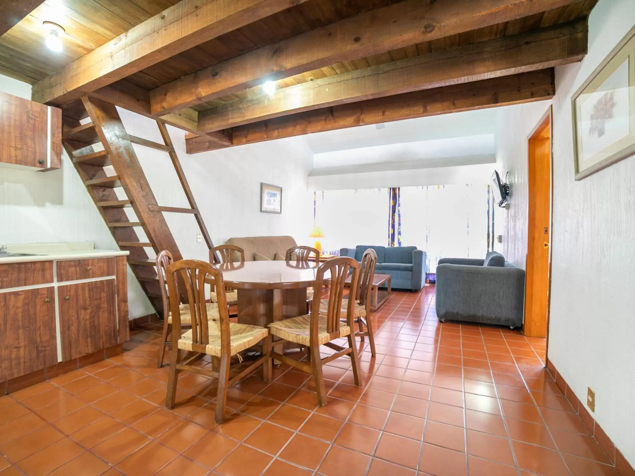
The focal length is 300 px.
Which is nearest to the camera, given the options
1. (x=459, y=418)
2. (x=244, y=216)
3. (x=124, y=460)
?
(x=124, y=460)

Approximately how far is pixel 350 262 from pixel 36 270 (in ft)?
7.14

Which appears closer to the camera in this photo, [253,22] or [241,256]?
[253,22]

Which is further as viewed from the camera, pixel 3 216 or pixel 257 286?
pixel 3 216

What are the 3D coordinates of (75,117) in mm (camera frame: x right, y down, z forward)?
(-2287, -1135, 2816)

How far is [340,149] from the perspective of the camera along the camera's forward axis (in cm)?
713

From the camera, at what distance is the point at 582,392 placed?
173 centimetres

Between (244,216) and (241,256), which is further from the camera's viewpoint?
(244,216)

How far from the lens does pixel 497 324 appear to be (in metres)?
3.45

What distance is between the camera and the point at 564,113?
2.09 metres

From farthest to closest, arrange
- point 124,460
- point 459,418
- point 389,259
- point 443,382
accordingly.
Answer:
point 389,259
point 443,382
point 459,418
point 124,460

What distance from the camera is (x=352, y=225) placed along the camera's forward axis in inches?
277

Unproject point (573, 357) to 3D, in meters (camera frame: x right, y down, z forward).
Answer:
(1.61, 0.75, 1.88)

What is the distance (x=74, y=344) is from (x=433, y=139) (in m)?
6.56

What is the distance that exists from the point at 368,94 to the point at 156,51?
4.91 ft

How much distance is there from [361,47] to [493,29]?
0.90 m

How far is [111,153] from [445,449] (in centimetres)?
312

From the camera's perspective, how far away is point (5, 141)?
2168 mm

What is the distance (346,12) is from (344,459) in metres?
2.40

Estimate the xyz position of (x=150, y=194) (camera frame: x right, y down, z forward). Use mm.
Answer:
(-1551, -399, 2768)

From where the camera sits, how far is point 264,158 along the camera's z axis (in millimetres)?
5523

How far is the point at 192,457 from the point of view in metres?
1.42

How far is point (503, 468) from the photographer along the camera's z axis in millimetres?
1365
